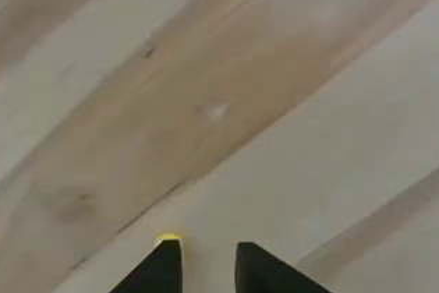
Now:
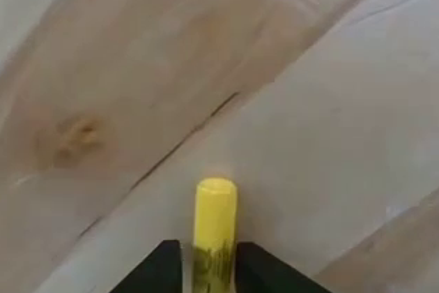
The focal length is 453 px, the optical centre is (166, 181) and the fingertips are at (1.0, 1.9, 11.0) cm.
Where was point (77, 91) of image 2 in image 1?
[76, 173]
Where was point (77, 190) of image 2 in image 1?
[73, 237]
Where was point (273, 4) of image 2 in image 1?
[210, 126]
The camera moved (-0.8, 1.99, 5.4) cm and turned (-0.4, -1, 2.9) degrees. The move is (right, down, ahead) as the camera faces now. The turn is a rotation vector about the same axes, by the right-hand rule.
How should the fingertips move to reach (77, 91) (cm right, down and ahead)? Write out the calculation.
Match in image 1: (76, 173)
Lens distortion: small
Without the rotation = (76, 173) rotated by (0.4, 1, -2.9) degrees = (84, 174)
Parallax in y = 174 - 91 = 83 px
Pixels from centre = 174 - 181 = -7 px
Depth = (focal length * move down - pixels from centre * move ahead) / parallax = (453 * 1.99 - (-7) * 5.4) / 83 = (901.47 - (-37.8)) / 83 = 939.27 / 83 = 11.3 cm
Right of the camera = (x - centre x) * depth / focal length = (77 - 166) * 11.3 / 453 = -2.2 cm
Down from the camera = (y - centre y) * depth / focal length = (91 - 181) * 11.3 / 453 = -2.2 cm
From the fingertips = (right, down, depth) - fingertips = (-2.2, -2.2, 11.3) - (1.0, 1.9, 11.0) = (-3.2, -4.1, 0.3) cm
Between the fingers? no
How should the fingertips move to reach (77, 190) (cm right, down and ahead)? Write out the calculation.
Match in image 1: (73, 237)
Lens distortion: small
Without the rotation = (73, 237) rotated by (0.4, 1, -2.9) degrees = (84, 238)
Parallax in y = 238 - 190 = 48 px
Pixels from centre = 238 - 181 = 57 px
Depth = (focal length * move down - pixels from centre * move ahead) / parallax = (453 * 1.99 - 57 * 5.4) / 48 = (901.47 - 307.8) / 48 = 593.67 / 48 = 12.4 cm
Right of the camera = (x - centre x) * depth / focal length = (77 - 166) * 12.4 / 453 = -2.4 cm
Down from the camera = (y - centre y) * depth / focal length = (190 - 181) * 12.4 / 453 = 0.2 cm
From the fingertips = (right, down, depth) - fingertips = (-2.4, 0.2, 12.4) - (1.0, 1.9, 11.0) = (-3.4, -1.7, 1.4) cm
Between the fingers? no
